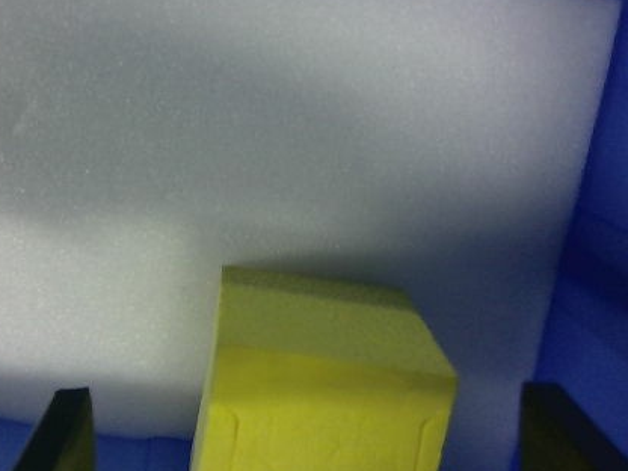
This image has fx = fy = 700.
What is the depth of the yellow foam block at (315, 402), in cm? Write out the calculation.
Real size ≈ 6.1 cm
Edges: (206, 389), (448, 419)
Size in pixels = sqrt((448 - 206)^2 + (419 - 389)^2) = 244 px
Distance = focal length * real size / size in pixels = 700 * 6.1 / 244 = 17.5 cm
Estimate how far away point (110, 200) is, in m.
0.222
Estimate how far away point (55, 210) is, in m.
0.222
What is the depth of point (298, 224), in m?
0.224
